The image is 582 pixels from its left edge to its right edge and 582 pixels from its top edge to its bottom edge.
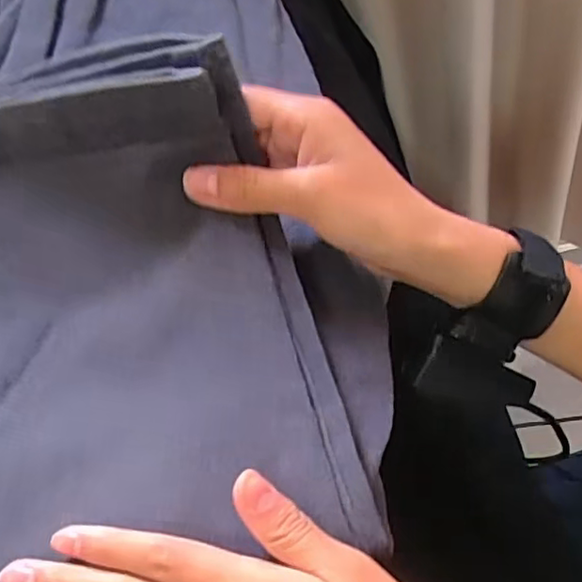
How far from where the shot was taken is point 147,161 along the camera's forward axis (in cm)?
28.2

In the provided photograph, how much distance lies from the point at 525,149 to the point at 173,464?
3.012 feet

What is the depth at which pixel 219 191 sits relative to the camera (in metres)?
0.281

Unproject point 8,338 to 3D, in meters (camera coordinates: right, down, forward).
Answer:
(-0.113, 0.022, 0.286)

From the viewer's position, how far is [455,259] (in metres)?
0.275

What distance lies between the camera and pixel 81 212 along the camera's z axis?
0.958 ft

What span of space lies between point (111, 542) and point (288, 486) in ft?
0.207

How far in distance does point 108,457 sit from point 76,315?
0.212 feet

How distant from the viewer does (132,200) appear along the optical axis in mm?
288

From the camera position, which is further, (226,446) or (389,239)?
(389,239)

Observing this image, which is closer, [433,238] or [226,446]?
[226,446]

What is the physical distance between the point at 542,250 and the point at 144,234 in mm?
176

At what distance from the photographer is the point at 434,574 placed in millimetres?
355

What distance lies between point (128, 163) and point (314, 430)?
0.441 feet

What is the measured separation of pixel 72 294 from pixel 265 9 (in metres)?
0.211

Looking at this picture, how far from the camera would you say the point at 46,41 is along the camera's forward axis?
1.315 feet

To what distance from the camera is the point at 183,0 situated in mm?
404

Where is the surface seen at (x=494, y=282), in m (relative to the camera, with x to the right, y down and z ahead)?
(0.095, -0.003, 0.279)

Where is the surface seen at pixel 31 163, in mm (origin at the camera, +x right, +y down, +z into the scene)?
(-103, -50, 294)

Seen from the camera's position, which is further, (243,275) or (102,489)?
(243,275)

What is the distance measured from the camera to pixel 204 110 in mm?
270
